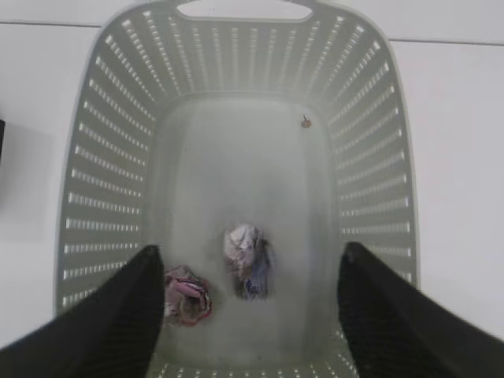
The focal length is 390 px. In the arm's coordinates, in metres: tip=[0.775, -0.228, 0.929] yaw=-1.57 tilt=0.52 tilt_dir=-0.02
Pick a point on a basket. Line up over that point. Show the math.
Basket: at (236, 71)
Spot straight below the gripper: (243, 230)
Offset right in the image ≈ -0.004 m
Offset up in the image ≈ 0.103 m
Image right, in the arm's axes = (cos(yaw), sin(yaw)) = (cos(-1.57), sin(-1.57)) = (0.001, -1.000)
Image up, in the arm's axes = (-sin(yaw), cos(yaw)) = (1.000, 0.001)
Move = offset right × image right + offset up × image up = -0.004 × (0.001, -1.000) + 0.103 × (1.000, 0.001) = (0.103, 0.004) m
New position = tip + move = (0.775, -0.228) + (0.103, 0.004) = (0.878, -0.224) m
Distance to move = √(0.103² + 0.004²) = 0.103 m
Lined up already (within 0.02 m)? 0.103 ≥ 0.02, so no
